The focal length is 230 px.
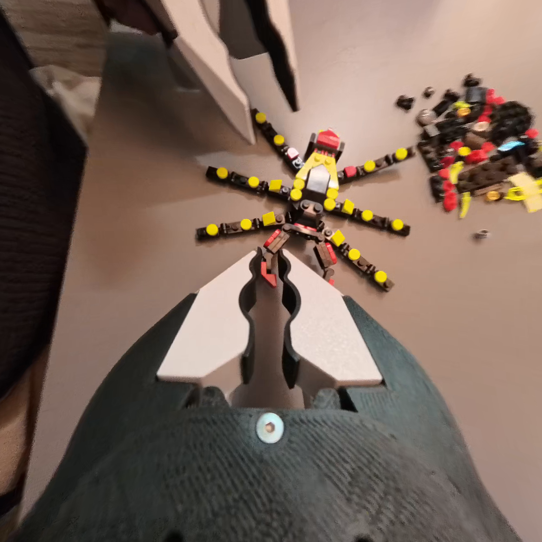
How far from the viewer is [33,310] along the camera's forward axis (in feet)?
0.484

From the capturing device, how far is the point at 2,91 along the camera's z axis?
0.477 ft

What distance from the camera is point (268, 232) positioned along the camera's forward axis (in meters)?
0.172

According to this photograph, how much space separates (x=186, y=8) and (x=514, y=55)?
30.0 centimetres

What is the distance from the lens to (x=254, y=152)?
183 millimetres

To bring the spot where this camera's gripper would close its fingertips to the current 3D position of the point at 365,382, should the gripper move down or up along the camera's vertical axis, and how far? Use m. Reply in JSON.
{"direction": "down", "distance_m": 0.045}

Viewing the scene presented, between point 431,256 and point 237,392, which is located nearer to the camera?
point 237,392

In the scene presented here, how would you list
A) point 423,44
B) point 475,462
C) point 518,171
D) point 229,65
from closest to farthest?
point 229,65, point 475,462, point 518,171, point 423,44

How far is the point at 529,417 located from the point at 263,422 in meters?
0.223

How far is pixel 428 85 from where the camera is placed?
204mm

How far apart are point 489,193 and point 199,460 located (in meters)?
0.256

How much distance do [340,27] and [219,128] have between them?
0.153m

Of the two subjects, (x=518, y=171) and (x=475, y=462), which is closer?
(x=475, y=462)

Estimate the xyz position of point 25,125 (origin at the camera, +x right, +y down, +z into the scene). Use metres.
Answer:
(-0.161, -0.096, 0.149)

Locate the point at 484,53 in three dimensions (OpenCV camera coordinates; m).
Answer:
(0.200, -0.204, 0.213)

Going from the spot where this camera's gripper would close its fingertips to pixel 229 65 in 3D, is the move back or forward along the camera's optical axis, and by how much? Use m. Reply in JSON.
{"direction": "back", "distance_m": 0.024}

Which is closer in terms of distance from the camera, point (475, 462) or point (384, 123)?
point (475, 462)

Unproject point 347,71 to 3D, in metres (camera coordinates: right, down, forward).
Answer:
(0.068, -0.176, 0.201)

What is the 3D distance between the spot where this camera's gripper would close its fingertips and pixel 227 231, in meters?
0.037

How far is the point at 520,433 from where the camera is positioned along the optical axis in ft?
0.516

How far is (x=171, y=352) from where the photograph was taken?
0.231 ft

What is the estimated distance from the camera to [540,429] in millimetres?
159

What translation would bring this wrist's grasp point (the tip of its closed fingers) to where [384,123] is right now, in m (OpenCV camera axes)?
(0.097, -0.112, 0.042)

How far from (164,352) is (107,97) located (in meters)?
0.221

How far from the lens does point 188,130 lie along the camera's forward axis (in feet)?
0.598

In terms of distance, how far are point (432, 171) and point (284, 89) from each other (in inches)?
5.33

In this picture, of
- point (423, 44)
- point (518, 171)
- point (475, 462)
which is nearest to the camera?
point (475, 462)
